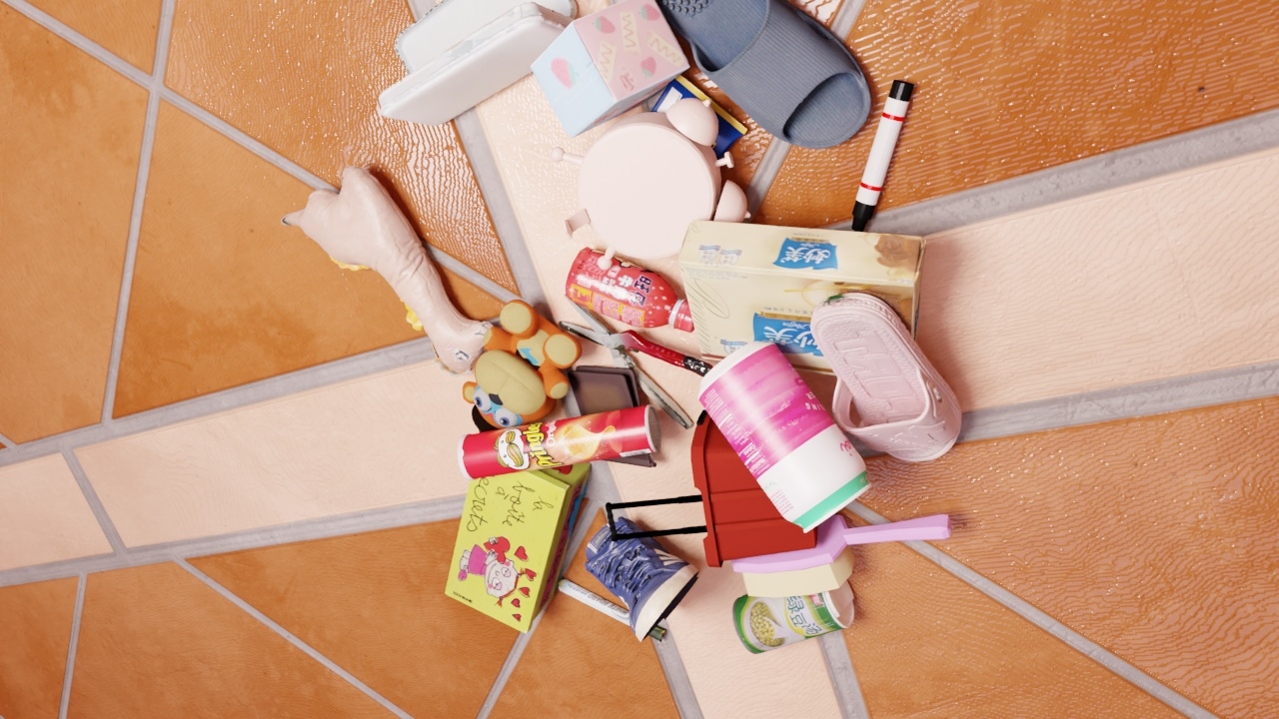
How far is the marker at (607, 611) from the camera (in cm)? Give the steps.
Edges: (559, 580), (665, 633)
Physical size across the view ≈ 14.6 cm
Size in the image = √((665 − 559)² + (633 − 580)²) = 119 px
Focal length ≈ 920 px
Distance from the camera = focal length × physical size ÷ size in the image = 920 × 14.6 ÷ 119 = 112.9 cm
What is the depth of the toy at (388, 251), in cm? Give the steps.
Edges: (315, 190), (485, 344)
Physical size across the view ≈ 26.3 cm
Size in the image = √((485 − 315)² + (344 − 190)²) = 229 px
Distance from the camera = focal length × physical size ÷ size in the image = 920 × 26.3 ÷ 229 = 105.7 cm
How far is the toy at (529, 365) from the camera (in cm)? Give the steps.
Edges: (549, 321), (482, 431)
Physical size across the view ≈ 14.3 cm
Size in the image = √((549 − 482)² + (431 − 321)²) = 129 px
Distance from the camera = focal length × physical size ÷ size in the image = 920 × 14.3 ÷ 129 = 102.0 cm
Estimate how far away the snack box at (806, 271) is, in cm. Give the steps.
Edges: (683, 286), (918, 304)
Physical size across the view ≈ 21.7 cm
Size in the image = √((918 − 683)² + (304 − 286)²) = 236 px
Distance from the camera = focal length × physical size ÷ size in the image = 920 × 21.7 ÷ 236 = 84.6 cm
